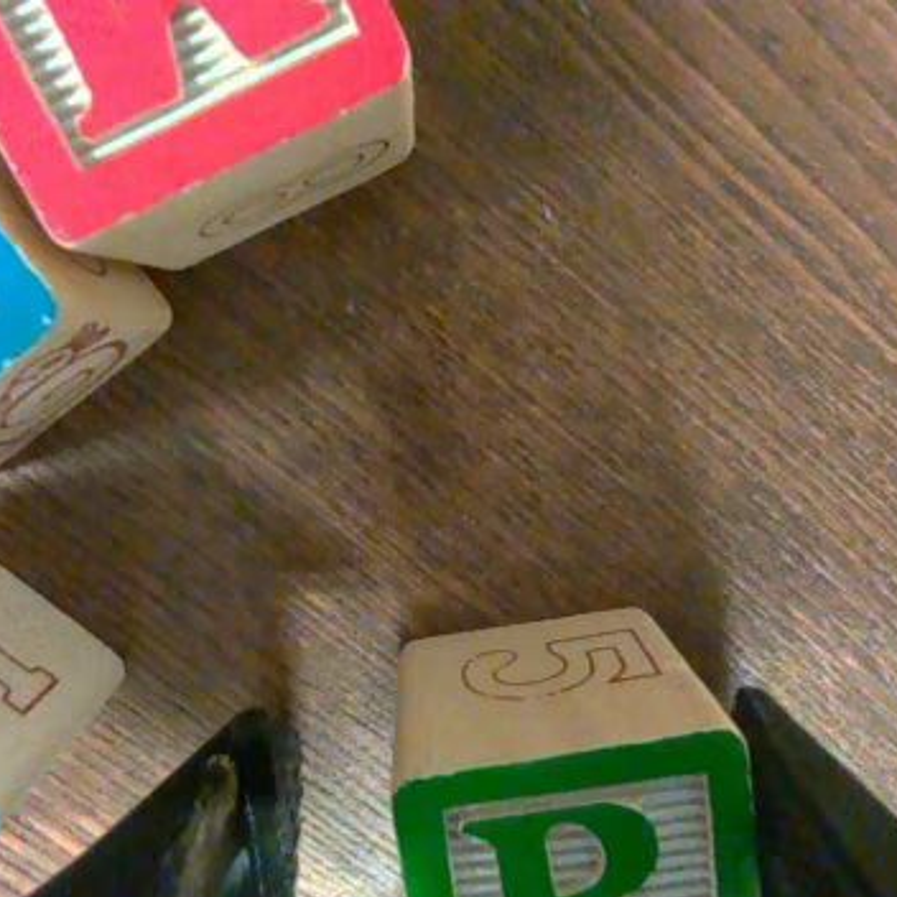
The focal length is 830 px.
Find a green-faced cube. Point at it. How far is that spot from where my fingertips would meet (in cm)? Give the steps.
Where the fingertips would meet: pixel (471, 753), depth ≈ 9.5 cm
Green-faced cube: pixel (572, 763), depth ≈ 6.8 cm
Ahead = object depth - fingertip depth = 6.8 - 9.5 = -2.7 cm
Right of the fingertips ≈ 0.9 cm
Down from the fingertips ≈ -0.9 cm
Straight-line distance = sqrt(ahead^2 + right^2 + down^2) = sqrt((-2.7)^2 + 0.9^2 + (-0.9)^2) = 3.0 cm
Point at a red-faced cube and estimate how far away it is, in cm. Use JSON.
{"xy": [187, 113], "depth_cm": 6.0}
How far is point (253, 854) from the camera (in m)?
0.07
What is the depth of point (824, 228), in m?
0.09
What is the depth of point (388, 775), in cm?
10.1
